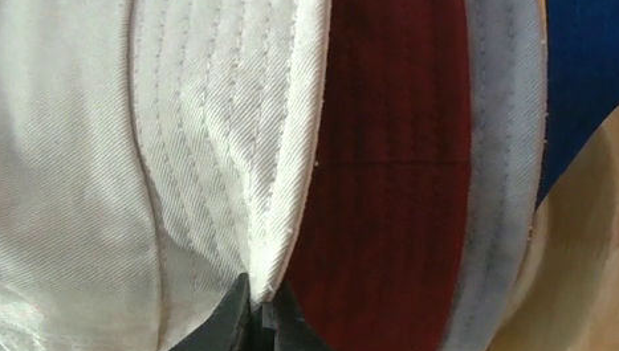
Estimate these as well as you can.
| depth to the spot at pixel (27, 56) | 14.7cm |
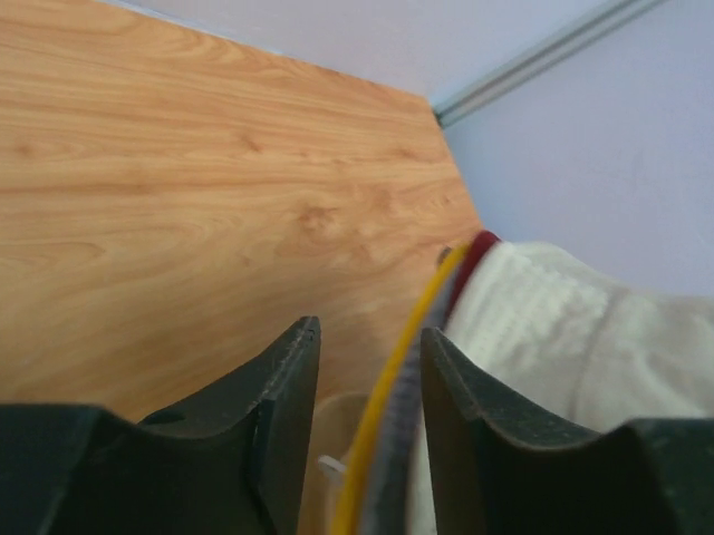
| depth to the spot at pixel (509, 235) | 74.6cm |
